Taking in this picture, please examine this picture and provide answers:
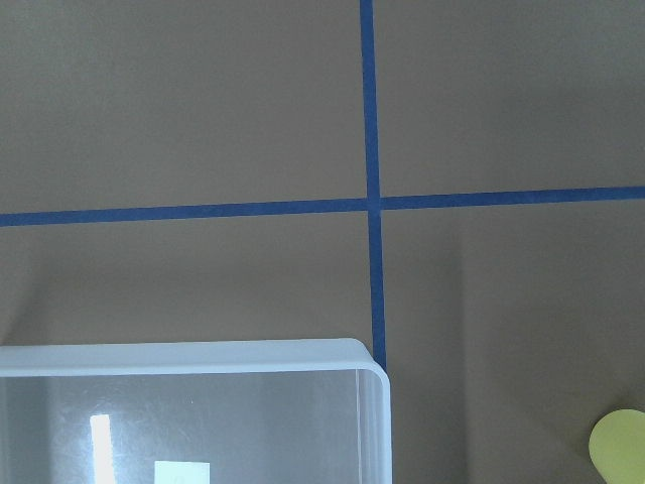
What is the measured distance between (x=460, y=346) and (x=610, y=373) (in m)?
0.117

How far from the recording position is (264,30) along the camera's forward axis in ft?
1.184

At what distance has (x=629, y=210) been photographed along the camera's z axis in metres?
0.354

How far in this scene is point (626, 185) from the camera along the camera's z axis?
35.4 centimetres

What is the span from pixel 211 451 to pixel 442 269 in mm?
232

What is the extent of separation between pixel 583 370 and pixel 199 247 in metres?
0.313

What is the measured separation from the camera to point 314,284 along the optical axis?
36.7cm

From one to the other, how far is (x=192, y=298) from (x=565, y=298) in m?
0.289

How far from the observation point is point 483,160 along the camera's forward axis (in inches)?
14.09

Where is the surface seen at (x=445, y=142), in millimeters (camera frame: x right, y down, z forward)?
(94, -78, 359)

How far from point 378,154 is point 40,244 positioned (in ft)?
0.910

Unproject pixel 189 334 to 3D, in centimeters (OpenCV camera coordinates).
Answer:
(-10.5, 7.1, 37.2)

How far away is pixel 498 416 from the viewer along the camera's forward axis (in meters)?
0.364

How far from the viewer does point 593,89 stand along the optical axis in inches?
13.88

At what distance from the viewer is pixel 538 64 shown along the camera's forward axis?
13.92 inches

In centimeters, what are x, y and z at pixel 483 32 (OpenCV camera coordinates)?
(12.1, -16.1, 35.4)

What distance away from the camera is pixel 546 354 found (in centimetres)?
36.1

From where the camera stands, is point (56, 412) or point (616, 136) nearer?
point (616, 136)

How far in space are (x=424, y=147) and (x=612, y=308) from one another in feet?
0.619

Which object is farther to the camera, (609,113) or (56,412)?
(56,412)
